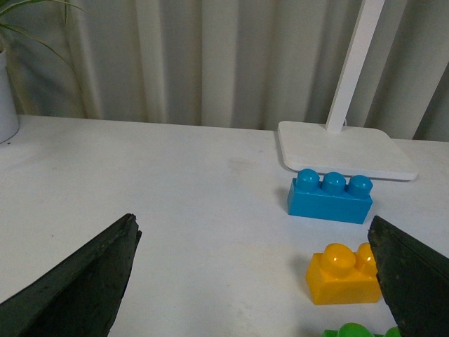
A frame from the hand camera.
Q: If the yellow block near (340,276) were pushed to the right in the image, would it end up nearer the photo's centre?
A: No
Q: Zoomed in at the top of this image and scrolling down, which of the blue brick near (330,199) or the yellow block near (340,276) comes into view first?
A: The blue brick
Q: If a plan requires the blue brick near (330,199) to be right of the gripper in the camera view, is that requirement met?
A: Yes
